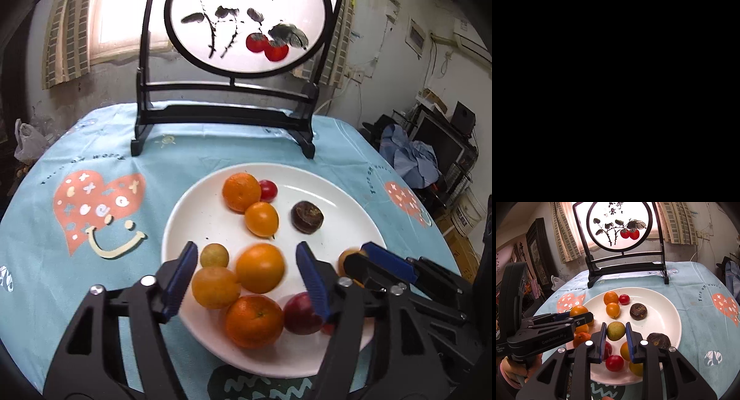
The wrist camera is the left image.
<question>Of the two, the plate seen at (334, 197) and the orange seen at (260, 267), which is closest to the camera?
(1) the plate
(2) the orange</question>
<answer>(2)</answer>
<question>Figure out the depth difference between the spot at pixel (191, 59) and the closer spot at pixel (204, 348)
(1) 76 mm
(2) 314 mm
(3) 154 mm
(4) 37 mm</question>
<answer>(3)</answer>
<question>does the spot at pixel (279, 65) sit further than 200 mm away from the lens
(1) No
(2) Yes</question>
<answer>(2)</answer>
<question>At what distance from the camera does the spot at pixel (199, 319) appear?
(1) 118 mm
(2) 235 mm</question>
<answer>(1)</answer>
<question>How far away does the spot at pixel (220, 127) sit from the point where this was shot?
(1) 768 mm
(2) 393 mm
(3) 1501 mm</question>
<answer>(2)</answer>
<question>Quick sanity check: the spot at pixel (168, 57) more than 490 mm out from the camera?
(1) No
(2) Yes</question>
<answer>(2)</answer>
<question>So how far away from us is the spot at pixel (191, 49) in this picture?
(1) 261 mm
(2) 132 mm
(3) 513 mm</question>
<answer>(1)</answer>
